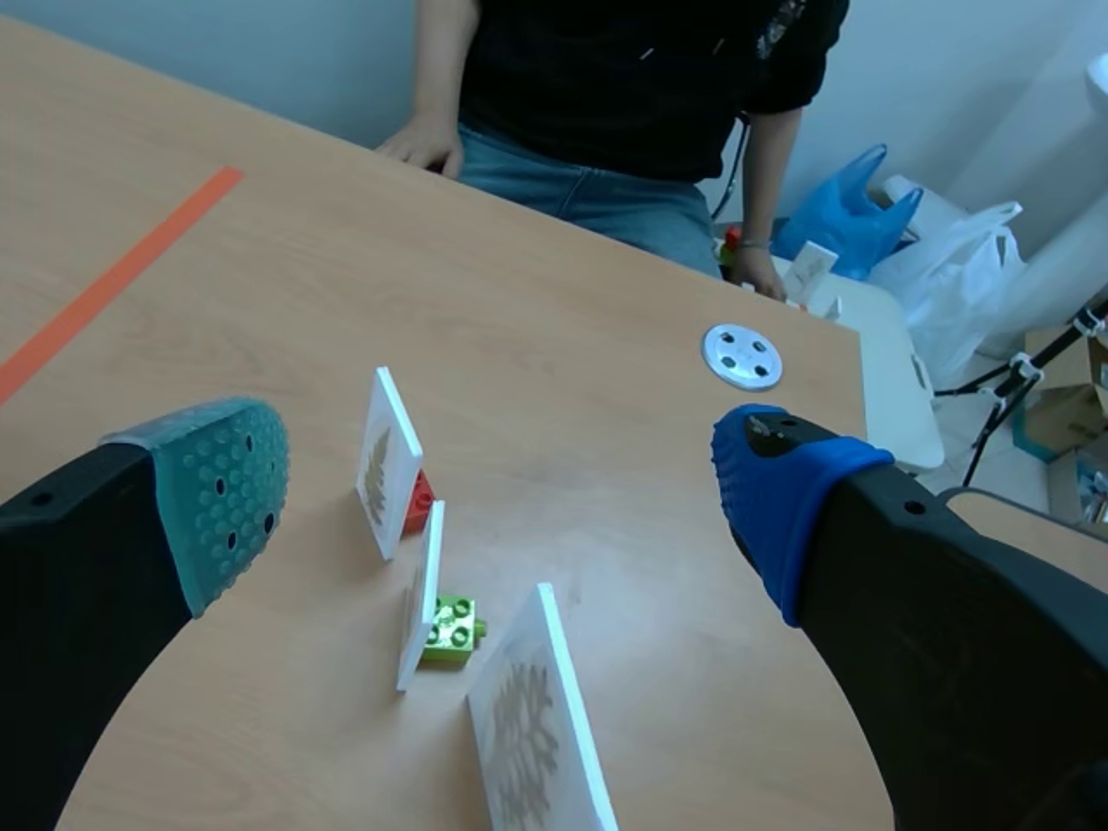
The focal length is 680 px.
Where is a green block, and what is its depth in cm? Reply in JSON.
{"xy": [456, 636], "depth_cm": 37.7}
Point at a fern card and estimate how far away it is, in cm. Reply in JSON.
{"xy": [390, 463], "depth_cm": 36.4}
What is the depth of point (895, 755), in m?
0.09
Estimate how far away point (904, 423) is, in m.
1.53
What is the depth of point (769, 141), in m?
1.05
